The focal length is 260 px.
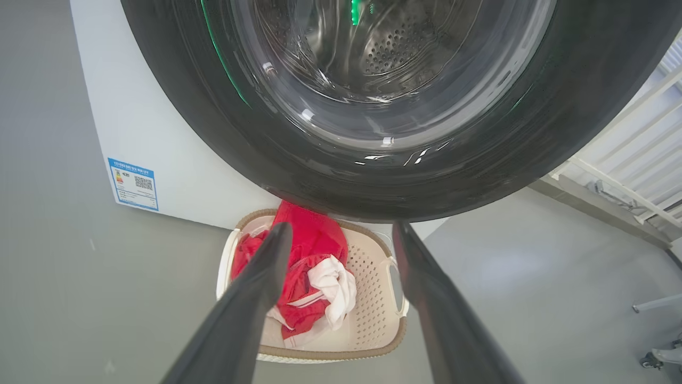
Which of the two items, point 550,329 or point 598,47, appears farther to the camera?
point 550,329

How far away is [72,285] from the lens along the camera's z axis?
400 mm

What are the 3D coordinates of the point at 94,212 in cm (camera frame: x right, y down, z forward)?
(-48.4, 1.2, 48.0)

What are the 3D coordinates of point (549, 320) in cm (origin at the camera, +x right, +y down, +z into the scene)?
(68.8, 38.2, 84.8)

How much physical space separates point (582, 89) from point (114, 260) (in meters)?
0.718

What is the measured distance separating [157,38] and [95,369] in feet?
1.483

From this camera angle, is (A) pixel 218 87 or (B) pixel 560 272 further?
(B) pixel 560 272

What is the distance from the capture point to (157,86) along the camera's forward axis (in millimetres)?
321

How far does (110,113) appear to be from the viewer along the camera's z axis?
34.7 centimetres

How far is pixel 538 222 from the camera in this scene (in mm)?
1316

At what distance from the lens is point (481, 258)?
91.7cm

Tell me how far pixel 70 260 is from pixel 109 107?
0.283 meters

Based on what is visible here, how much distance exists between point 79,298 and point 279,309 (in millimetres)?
322

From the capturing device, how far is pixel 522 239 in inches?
44.64

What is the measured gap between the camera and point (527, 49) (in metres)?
0.279

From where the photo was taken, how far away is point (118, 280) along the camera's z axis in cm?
43.2

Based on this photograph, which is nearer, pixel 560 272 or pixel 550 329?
pixel 550 329
